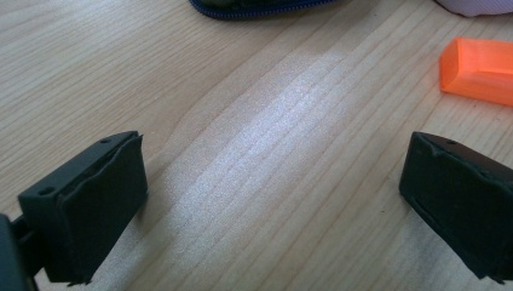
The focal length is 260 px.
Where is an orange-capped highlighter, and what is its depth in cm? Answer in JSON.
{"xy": [476, 60], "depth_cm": 10.4}
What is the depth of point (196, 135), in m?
0.105
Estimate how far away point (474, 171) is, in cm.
6.2
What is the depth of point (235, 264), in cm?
8.7
